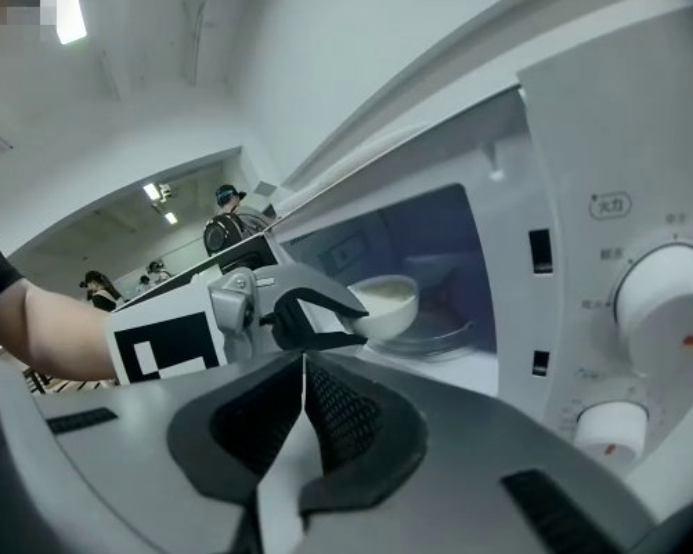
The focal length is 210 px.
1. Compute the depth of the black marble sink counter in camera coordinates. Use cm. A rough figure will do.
Not visible
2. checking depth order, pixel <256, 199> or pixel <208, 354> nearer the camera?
Pixel <208, 354>
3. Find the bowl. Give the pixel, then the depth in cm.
<392, 303>, 21 cm
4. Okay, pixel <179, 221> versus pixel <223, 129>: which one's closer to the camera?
Pixel <223, 129>
